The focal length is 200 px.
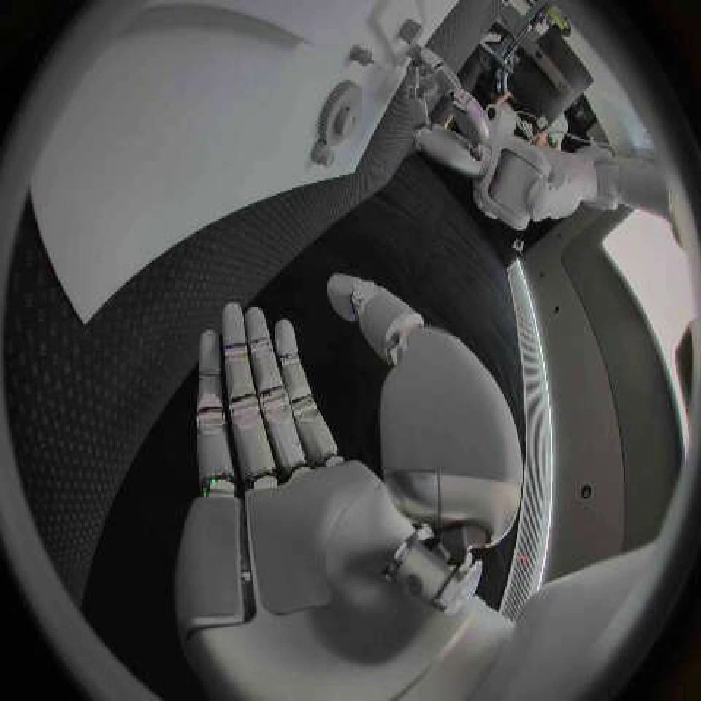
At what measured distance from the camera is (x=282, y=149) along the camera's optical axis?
0.132 m

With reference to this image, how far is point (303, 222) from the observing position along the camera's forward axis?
27.7 centimetres

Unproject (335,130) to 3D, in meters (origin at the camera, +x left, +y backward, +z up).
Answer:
(0.012, -0.154, 0.178)

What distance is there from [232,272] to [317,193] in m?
0.157

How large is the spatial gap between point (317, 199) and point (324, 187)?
0.061 ft

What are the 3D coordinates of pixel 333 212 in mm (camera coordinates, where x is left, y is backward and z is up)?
(27, -364, 221)

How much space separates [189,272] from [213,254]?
0.091 ft

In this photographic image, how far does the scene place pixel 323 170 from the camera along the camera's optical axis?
0.213 meters

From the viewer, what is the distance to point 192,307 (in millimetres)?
155

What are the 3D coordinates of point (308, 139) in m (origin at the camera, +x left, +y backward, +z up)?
(0.037, -0.148, 0.163)

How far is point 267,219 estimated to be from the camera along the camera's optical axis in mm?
193

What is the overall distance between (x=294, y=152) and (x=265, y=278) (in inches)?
6.33

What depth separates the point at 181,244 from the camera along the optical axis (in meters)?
0.106

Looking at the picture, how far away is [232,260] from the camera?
17.9cm

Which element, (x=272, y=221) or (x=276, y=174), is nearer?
(x=276, y=174)

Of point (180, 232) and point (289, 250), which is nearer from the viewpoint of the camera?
point (180, 232)

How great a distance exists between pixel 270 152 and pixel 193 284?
11.2cm

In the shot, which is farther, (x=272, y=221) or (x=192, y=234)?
(x=272, y=221)

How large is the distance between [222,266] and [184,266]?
0.050 meters

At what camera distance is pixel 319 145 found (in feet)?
0.531

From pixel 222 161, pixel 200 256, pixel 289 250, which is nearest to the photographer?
pixel 222 161

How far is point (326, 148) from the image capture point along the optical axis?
6.50 inches

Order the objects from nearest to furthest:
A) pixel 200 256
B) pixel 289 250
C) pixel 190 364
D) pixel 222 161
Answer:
pixel 222 161
pixel 200 256
pixel 190 364
pixel 289 250
